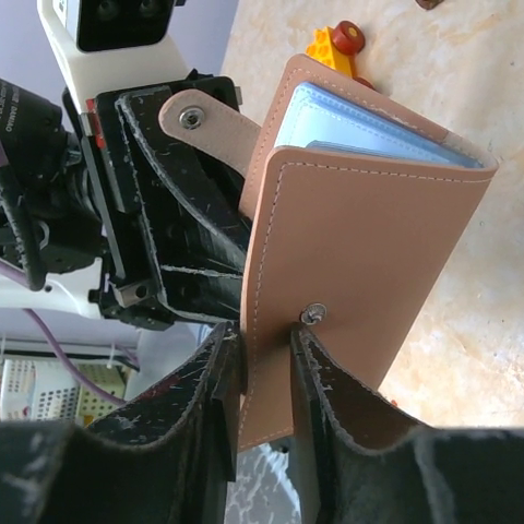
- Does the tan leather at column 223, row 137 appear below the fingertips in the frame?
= no
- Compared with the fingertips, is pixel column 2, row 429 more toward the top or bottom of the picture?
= bottom
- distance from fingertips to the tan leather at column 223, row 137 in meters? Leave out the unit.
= 0.090
